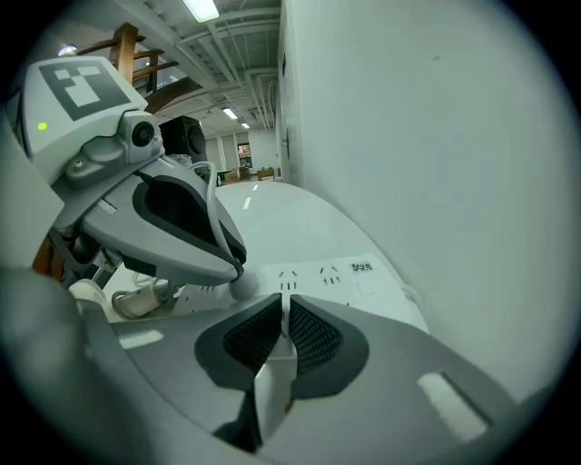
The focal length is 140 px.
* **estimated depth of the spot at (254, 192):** 20.3 in
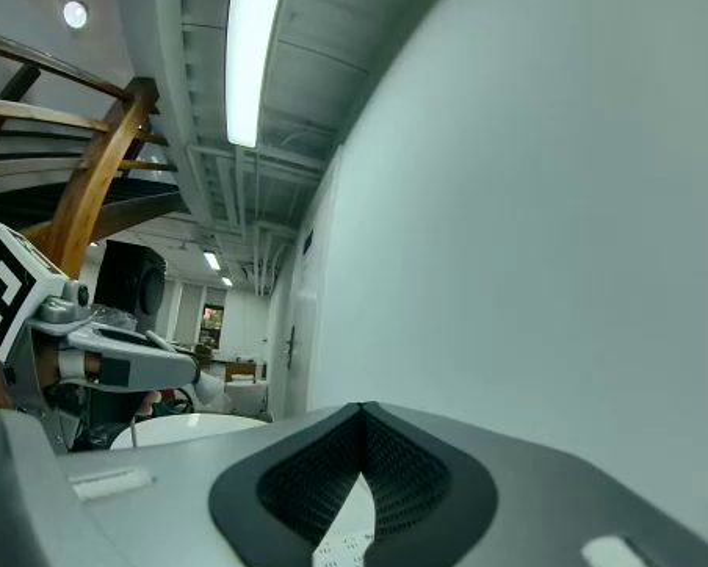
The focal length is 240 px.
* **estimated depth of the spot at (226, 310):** 154.0 in
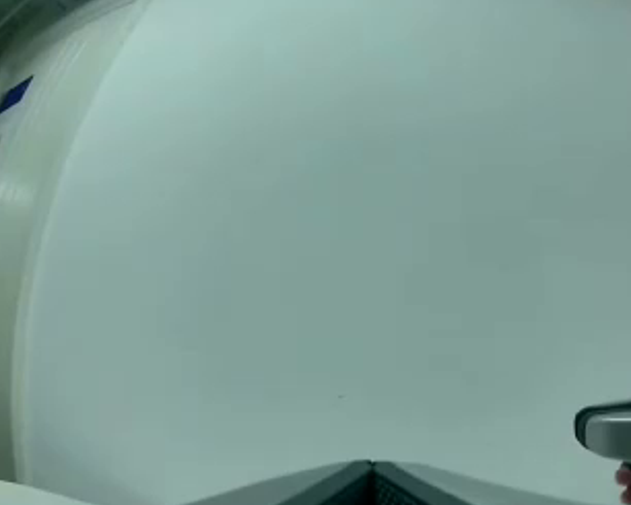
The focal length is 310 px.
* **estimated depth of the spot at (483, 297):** 13.7 in
